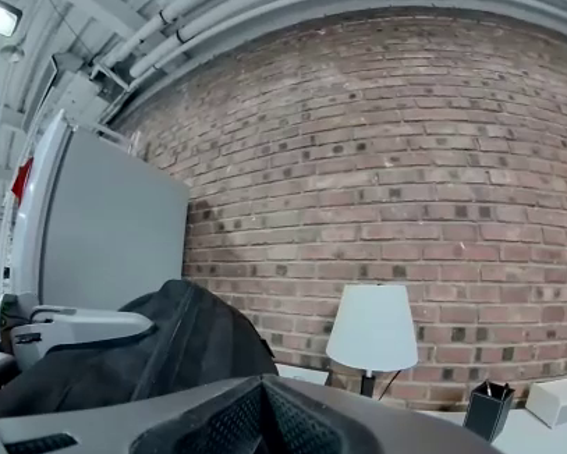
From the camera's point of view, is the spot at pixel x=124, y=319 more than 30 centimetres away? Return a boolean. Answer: False
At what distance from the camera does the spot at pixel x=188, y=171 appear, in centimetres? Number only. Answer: 99.8
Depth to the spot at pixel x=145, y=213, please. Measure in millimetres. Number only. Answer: 639
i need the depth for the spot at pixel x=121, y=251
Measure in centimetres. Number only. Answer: 54.0
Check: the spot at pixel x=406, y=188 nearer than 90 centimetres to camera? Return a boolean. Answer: True
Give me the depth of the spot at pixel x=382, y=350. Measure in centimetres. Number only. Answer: 35.0
